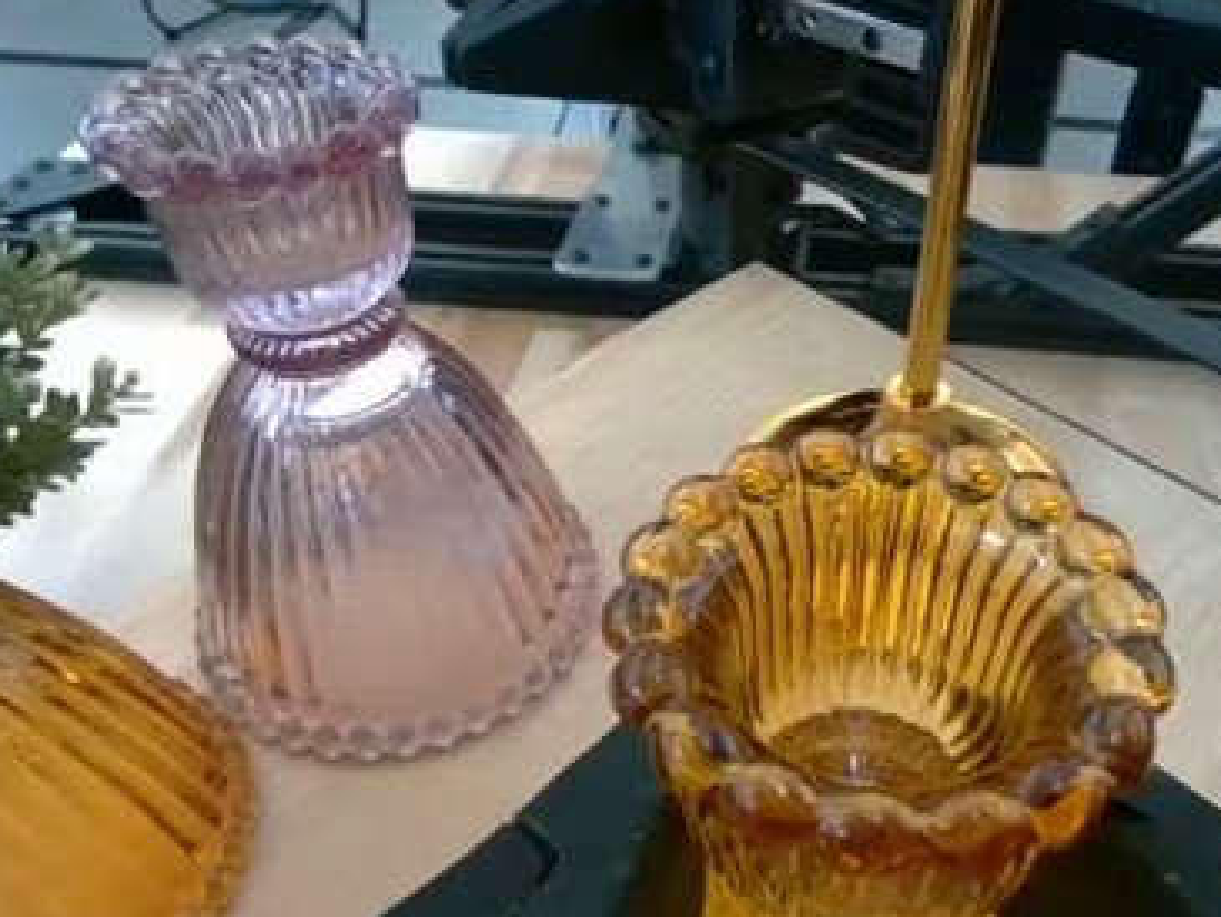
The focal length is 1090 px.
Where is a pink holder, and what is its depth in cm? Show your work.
Location: (352, 503)
Endpoints: (269, 37), (429, 752)
Apparent span = √((429 - 269)² + (752 - 37)²) = 733 px
Real span ≈ 10.3 cm
Depth = focal length · real span / apparent span = 1090 · 10.3 / 733 = 15.3 cm
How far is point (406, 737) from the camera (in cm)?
16.9
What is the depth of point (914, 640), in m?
0.081
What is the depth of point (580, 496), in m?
0.209
